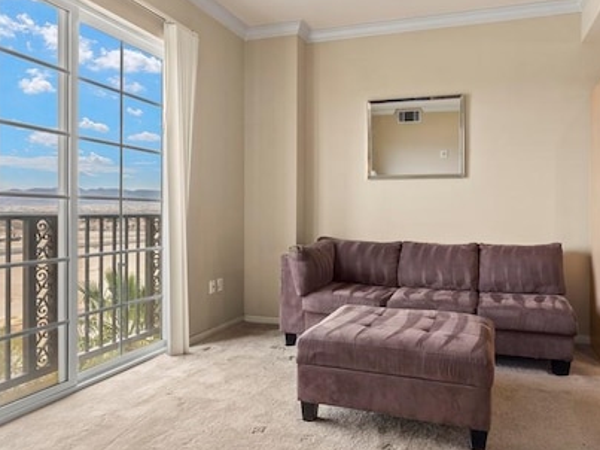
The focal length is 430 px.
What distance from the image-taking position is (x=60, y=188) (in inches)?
109

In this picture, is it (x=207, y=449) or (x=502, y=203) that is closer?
(x=207, y=449)

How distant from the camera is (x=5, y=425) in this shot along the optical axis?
233cm

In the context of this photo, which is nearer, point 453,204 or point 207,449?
point 207,449

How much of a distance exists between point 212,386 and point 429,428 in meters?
1.35

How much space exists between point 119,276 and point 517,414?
2748mm

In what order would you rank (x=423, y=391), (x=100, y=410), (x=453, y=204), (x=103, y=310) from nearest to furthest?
(x=423, y=391) → (x=100, y=410) → (x=103, y=310) → (x=453, y=204)

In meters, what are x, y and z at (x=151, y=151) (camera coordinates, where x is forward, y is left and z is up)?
(3.48, 1.12, 0.57)

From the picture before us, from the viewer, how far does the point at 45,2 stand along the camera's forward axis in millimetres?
2677

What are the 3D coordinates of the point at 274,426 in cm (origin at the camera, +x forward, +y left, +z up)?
(217, 11, -101)

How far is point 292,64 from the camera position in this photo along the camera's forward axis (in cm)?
412

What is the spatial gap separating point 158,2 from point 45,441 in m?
2.83

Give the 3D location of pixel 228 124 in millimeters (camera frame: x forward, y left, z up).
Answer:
(4092, 632, 929)

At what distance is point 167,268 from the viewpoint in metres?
3.40

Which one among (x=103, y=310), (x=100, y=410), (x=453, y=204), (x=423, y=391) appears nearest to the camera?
(x=423, y=391)

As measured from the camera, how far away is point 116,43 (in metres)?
3.21

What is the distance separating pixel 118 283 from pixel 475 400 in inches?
100.0

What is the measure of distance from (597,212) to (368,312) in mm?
2020

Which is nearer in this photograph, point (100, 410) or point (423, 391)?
point (423, 391)

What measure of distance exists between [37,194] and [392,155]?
2.71 meters

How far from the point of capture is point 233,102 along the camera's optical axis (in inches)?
164

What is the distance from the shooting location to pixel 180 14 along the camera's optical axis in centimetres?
348

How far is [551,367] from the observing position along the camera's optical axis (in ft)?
8.83
